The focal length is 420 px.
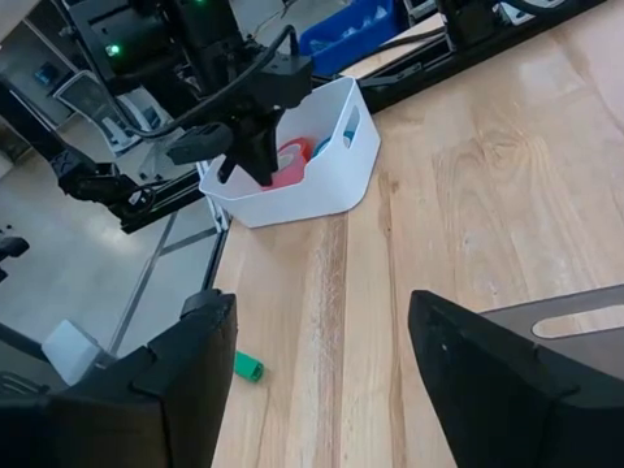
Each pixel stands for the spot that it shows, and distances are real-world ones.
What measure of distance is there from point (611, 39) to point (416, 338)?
0.44m

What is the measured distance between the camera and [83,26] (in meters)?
0.34

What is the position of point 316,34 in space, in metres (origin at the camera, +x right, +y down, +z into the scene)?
(0.019, -1.030, 2.184)

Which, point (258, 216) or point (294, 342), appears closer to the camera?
point (294, 342)

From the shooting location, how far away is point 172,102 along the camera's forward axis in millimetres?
560

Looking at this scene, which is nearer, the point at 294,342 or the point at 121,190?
the point at 294,342

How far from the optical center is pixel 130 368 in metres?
0.06

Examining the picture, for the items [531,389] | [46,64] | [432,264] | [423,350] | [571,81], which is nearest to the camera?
[531,389]

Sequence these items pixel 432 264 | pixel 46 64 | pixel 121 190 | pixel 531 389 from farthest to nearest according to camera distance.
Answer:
pixel 46 64
pixel 121 190
pixel 432 264
pixel 531 389

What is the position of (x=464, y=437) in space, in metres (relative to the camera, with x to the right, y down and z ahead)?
(0.029, 0.039, 0.082)

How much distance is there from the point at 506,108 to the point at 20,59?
175.54 inches

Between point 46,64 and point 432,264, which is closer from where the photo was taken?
point 432,264

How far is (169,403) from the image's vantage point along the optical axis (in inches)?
2.32

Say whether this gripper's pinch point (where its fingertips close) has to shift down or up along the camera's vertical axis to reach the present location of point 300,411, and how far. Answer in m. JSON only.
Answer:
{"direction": "down", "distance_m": 0.120}

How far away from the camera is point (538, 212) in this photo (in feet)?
1.08

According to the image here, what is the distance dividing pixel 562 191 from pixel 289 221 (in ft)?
0.92

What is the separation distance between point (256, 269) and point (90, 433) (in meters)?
0.45

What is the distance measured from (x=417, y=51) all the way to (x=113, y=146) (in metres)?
3.54

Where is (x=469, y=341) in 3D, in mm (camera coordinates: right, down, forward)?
(29, 20, 79)

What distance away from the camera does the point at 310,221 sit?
0.48m

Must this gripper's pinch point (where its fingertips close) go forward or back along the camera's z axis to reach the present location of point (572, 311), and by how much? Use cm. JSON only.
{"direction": "forward", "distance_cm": 9.0}

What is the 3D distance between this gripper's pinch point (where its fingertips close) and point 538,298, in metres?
0.23

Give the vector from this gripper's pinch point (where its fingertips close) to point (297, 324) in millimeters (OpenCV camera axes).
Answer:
(-17, 65, 284)

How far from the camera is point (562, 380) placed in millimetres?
65

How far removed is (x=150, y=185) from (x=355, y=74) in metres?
0.42

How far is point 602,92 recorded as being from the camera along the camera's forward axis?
1.223 feet

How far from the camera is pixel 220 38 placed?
14.46 inches
